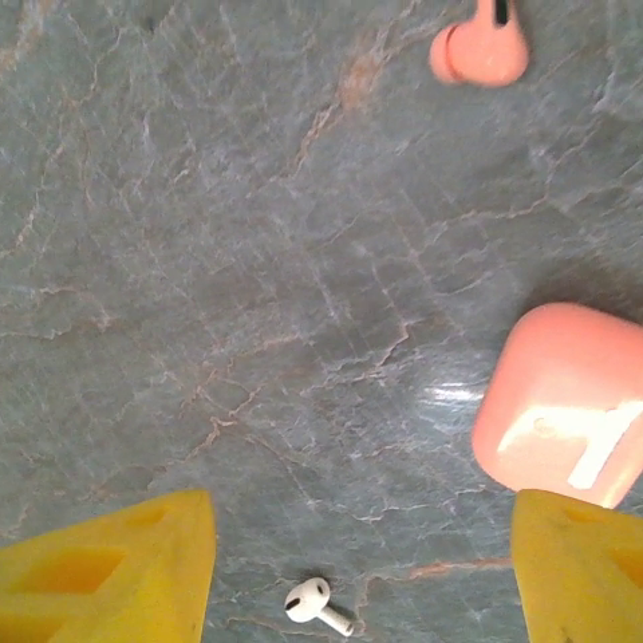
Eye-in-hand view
Which side of the coral-pink earbud at (482, 50) needs a block so the white earbud at (307, 602) can't slide sideways into it, right or left, from the camera's view?
Answer:
Left
Turned a quarter turn clockwise, would the coral-pink earbud at (482, 50) sit above the white earbud at (307, 602) in the picture?
Answer:
No
Using a depth slice that isolates whichever of the white earbud at (307, 602) and the coral-pink earbud at (482, 50) is nearer, would the slice exclude the coral-pink earbud at (482, 50)?
Answer:
No
Dragging both straight at the camera, does the coral-pink earbud at (482, 50) reach it before the white earbud at (307, 602)?
Answer:
Yes
